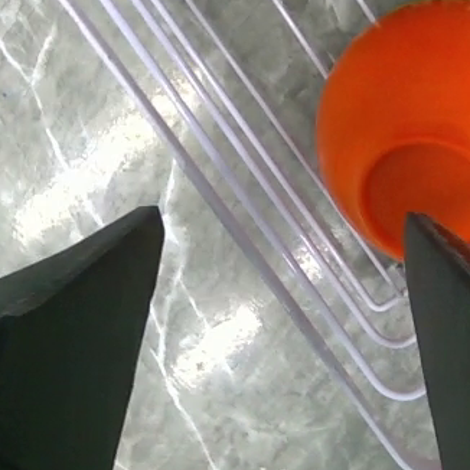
**Question:** To push the orange-yellow bowl located at x=460, y=114 off the nearer of the photo's left and right edges, which side of it do I poke, left or right?
**Answer:** Left.

**Question:** Within the frame, could more equal-width items be lined up side by side to the left of the dish rack located at x=339, y=290 than to its right?
**Answer:** Yes.

**Question:** Would turning the camera left swing it toward or away from the orange-yellow bowl located at x=460, y=114?
**Answer:** Away from.

